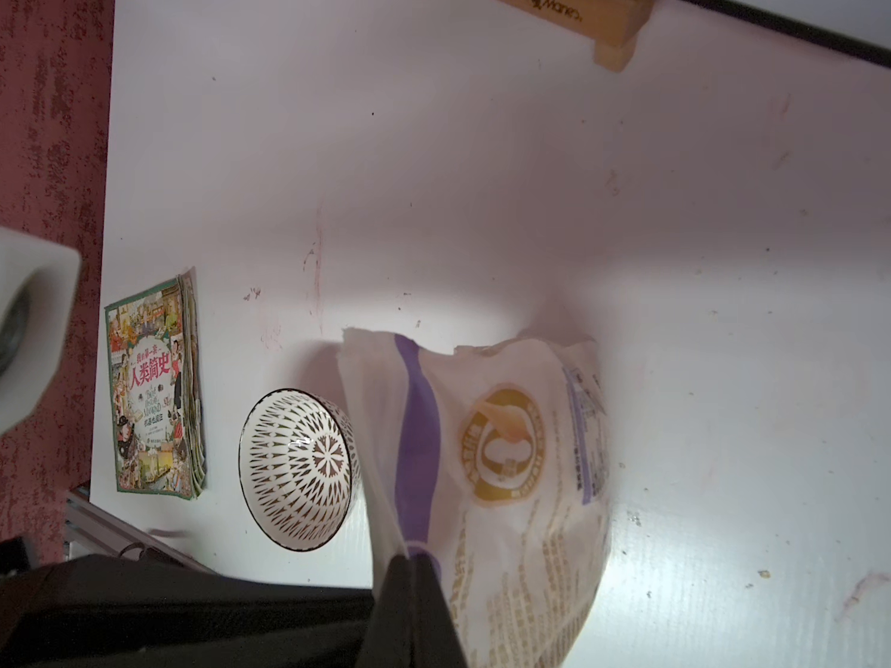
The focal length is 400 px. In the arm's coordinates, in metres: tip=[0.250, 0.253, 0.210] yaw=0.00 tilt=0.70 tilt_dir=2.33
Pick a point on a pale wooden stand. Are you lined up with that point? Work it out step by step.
Pale wooden stand: at (614, 34)
Spot straight below the gripper: (460, 531)
Offset right in the picture ≈ 0.036 m
Offset up in the picture ≈ 0.210 m
Picture right, in the arm's axes = (cos(yaw), sin(yaw)) = (cos(0.00), sin(0.00)) = (1.000, 0.000)
Picture up, in the arm's axes = (-sin(yaw), cos(yaw)) = (0.000, 1.000)
Move = offset right · picture right + offset up · picture up = 0.036 · (1.000, 0.000) + 0.210 · (0.000, 1.000) = (0.036, 0.210) m
Target = tip + move = (0.250, 0.253) + (0.036, 0.210) = (0.286, 0.463) m
Length of the move = √(0.036² + 0.210²) = 0.213 m
Lined up (within 0.02 m)? 0.213 ≥ 0.02, so no
